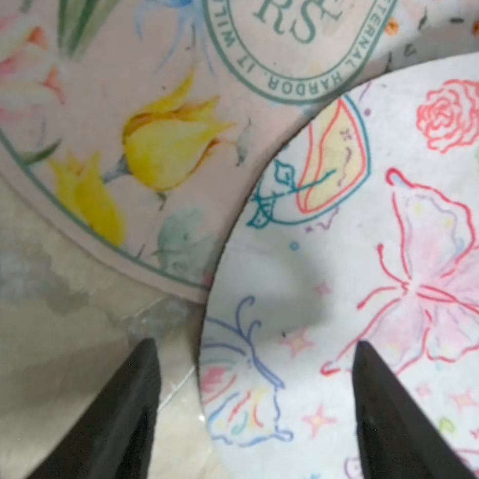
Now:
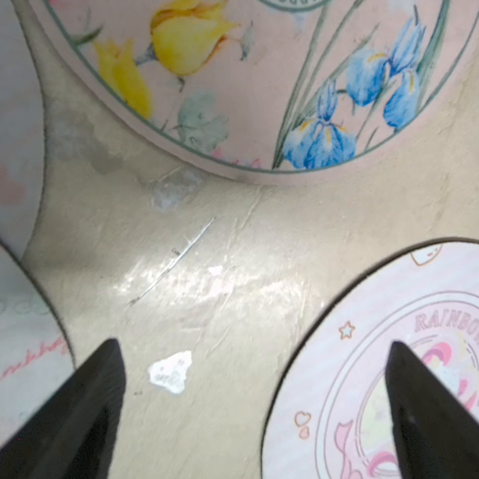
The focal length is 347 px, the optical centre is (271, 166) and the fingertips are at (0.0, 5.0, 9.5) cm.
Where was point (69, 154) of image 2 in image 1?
[18, 293]
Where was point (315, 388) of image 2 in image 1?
out of view
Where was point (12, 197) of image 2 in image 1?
out of view
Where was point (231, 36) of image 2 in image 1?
[224, 138]
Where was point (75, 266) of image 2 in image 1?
[26, 431]
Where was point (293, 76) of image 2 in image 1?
[300, 181]
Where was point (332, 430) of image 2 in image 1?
out of view
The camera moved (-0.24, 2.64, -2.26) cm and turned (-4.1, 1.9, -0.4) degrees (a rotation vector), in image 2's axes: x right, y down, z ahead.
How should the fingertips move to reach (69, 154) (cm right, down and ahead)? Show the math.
In image 1: (18, 293)
Lens distortion: small
Corrected for the turn = (18, 293) rotated by (4.1, -1.9, 0.4) degrees = (5, 266)
Parallax in y = 266 - 154 = 112 px
Pixels from centre = 266 - 166 = 100 px
Depth = (focal length * move down - pixels from centre * move ahead) / parallax = (347 * 2.64 - 100 * (-2.26)) / 112 = (916.08 - (-226)) / 112 = 1142.08 / 112 = 10.2 cm
Right of the camera = (x - centre x) * depth / focal length = (69 - 271) * 10.2 / 347 = -5.9 cm
Down from the camera = (y - centre y) * depth / focal length = (154 - 166) * 10.2 / 347 = -0.4 cm
Offset = (right, down, depth) - fingertips = (-5.9, -0.4, 10.2) - (0.0, 5.0, 9.5) = (-5.9, -5.4, 0.7) cm
Between the fingers? no
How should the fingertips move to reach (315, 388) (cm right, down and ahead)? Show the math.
In image 1: out of view, so can't triangulate
Estimated depth: about 15.7 cm
Right of the camera: about 2.0 cm
Down from the camera: about 9.4 cm
Offset = (right, down, depth) - fingertips = (2.0, 9.4, 15.7) - (0.0, 5.0, 9.5) = (2.0, 4.4, 6.2) cm
Between the fingers? no
